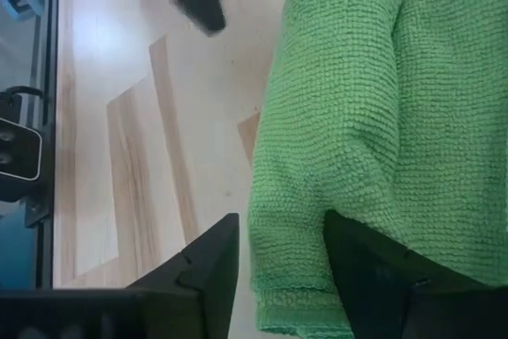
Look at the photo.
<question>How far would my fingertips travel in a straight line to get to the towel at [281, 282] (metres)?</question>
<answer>approx. 0.021 m</answer>
